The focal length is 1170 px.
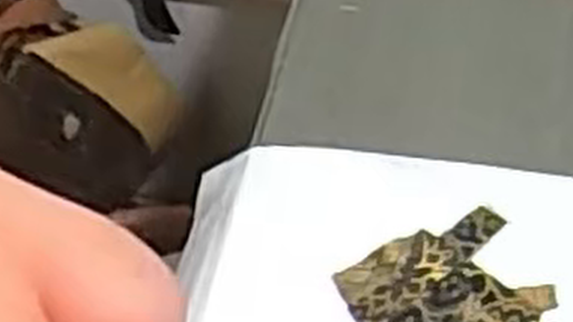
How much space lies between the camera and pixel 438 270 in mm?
289

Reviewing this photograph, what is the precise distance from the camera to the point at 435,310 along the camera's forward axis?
28.2 centimetres

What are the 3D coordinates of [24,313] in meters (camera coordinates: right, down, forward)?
(-0.036, 0.021, 0.173)

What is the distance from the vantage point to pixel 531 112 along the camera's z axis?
1.168 ft

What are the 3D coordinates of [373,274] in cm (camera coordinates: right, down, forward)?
(2.2, 2.8, 29.0)

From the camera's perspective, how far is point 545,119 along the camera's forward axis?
355 millimetres

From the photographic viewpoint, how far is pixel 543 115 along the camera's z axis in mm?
355

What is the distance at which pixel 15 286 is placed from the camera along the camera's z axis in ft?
0.57

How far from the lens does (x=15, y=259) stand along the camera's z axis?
0.17 metres

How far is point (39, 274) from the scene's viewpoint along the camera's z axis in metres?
0.18

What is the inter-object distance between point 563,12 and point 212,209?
136mm

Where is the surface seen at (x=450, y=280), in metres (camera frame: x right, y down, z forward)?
(0.040, 0.029, 0.287)

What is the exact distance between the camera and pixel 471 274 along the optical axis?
28.9cm
